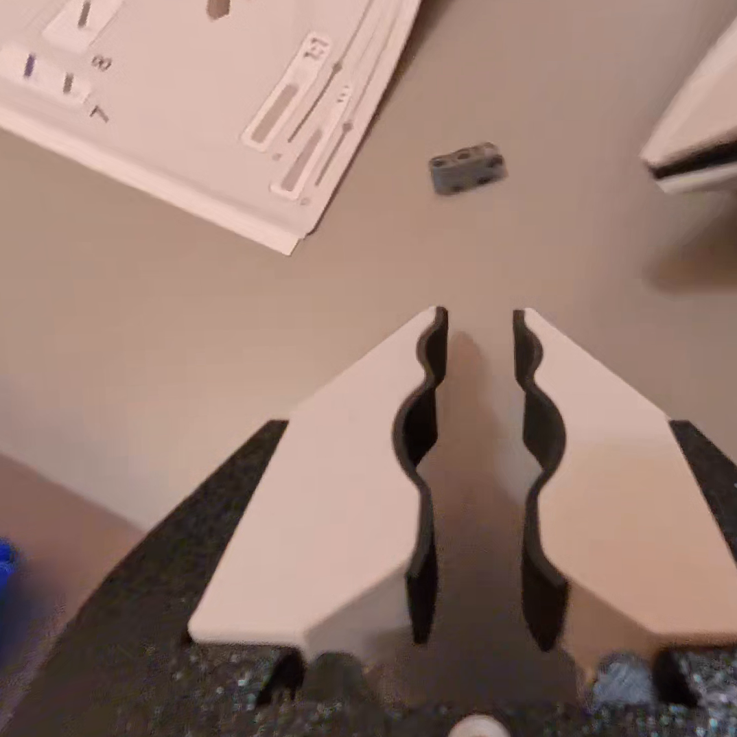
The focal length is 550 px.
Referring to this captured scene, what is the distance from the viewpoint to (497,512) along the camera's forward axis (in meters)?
0.153

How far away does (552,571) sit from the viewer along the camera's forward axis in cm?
6.7

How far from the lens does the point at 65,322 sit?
187 mm

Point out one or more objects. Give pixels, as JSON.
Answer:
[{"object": "counter", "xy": [716, 427]}]

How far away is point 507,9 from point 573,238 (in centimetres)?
8.9

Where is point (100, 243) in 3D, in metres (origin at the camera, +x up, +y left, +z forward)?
(0.038, 0.078, 0.192)

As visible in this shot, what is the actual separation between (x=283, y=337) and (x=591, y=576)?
0.417 feet

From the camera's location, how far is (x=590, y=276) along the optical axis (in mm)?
164

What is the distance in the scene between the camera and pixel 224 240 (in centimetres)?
18.6

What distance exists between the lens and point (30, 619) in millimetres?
168

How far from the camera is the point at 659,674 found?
57 millimetres

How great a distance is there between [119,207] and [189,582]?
0.495 ft

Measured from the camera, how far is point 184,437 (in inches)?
6.83

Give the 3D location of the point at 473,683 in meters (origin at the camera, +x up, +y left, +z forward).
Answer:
(-0.085, -0.029, 0.145)
